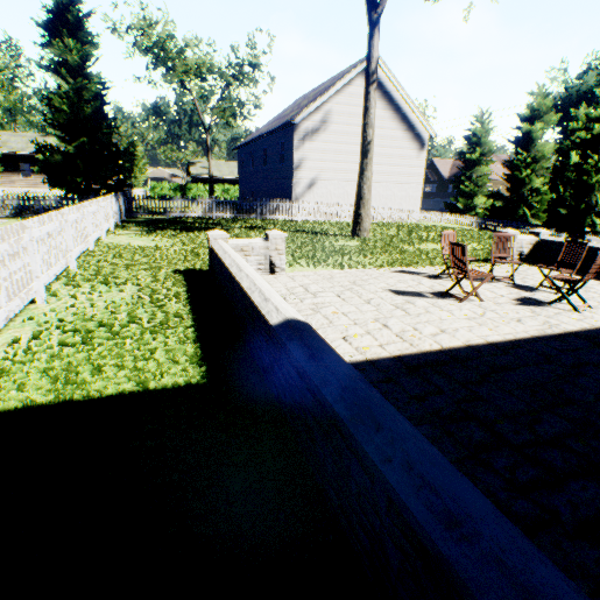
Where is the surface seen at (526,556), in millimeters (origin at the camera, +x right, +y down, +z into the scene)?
(787, 891, 1263)

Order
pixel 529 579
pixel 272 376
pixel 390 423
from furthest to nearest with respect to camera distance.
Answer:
pixel 272 376
pixel 390 423
pixel 529 579

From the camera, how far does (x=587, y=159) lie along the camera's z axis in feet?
83.4

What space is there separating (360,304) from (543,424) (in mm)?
3803

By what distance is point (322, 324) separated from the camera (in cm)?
582

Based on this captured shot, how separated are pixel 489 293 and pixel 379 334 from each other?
390 centimetres

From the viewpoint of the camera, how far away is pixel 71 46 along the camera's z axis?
853 inches

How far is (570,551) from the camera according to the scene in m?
2.18

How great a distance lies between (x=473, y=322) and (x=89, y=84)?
26410mm

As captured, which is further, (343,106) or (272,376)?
(343,106)

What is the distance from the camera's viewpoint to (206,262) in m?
10.2

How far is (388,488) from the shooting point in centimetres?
169

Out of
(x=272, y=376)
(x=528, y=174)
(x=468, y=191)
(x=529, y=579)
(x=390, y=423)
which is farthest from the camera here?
(x=468, y=191)

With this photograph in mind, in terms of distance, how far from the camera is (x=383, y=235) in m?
17.2

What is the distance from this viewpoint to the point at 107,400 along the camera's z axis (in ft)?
11.9

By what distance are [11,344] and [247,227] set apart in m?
14.4

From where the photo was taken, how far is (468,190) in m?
34.6

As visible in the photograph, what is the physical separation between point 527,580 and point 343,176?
1036 inches

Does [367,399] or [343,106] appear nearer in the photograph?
[367,399]

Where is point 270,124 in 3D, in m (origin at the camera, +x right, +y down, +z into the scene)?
(-2.52, -15.62, 33.43)

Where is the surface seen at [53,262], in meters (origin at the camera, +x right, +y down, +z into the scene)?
(-4.87, -0.73, 7.53)

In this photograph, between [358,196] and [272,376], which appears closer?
[272,376]

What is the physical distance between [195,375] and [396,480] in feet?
9.74
